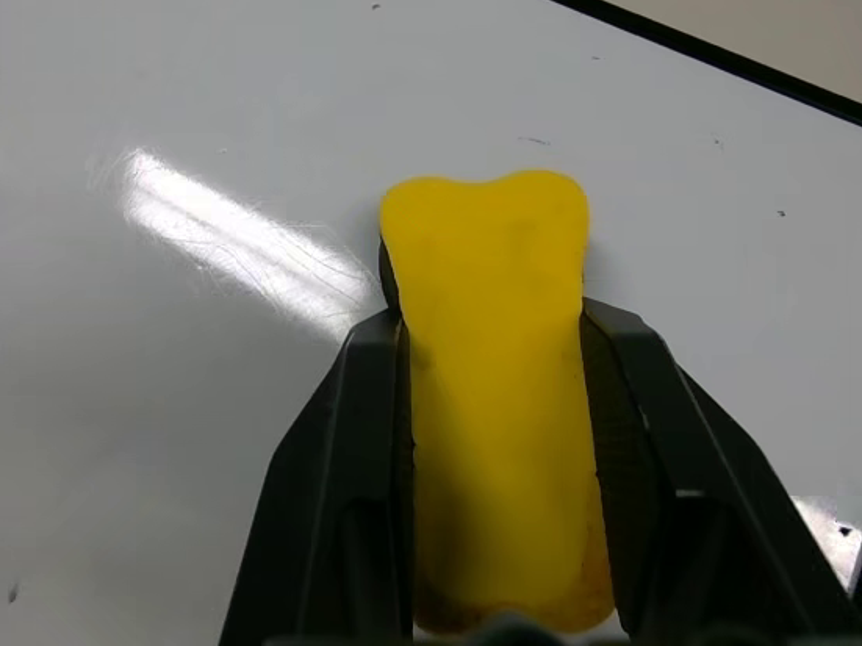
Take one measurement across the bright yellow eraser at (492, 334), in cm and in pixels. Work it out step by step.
True size ≈ 6.4 cm
Opposite edges: (482, 181), (510, 610)
Size in pixels = √((510 - 482)² + (610 - 181)²) = 430 px
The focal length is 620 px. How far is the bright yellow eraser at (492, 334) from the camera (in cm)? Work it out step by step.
Distance from the camera = focal length · true size / size in pixels = 620 · 6.4 / 430 = 9.2 cm
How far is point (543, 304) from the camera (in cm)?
9.5
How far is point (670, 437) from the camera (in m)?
0.07
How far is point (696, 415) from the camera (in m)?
0.07
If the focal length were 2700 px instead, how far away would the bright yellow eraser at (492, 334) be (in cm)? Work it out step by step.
Distance from the camera = focal length · true size / size in pixels = 2700 · 6.4 / 430 = 40.2 cm
